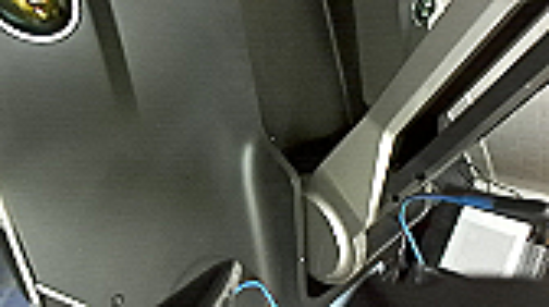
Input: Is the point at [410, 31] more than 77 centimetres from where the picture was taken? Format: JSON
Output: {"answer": false}
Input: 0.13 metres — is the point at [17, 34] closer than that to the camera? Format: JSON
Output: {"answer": false}
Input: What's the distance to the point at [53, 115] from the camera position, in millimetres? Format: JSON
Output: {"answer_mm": 204}
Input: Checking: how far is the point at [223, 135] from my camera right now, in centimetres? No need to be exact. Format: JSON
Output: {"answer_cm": 29}
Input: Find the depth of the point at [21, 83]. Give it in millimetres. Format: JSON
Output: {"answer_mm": 190}
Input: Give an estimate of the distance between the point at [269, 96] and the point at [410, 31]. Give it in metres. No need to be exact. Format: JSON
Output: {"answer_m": 0.31}
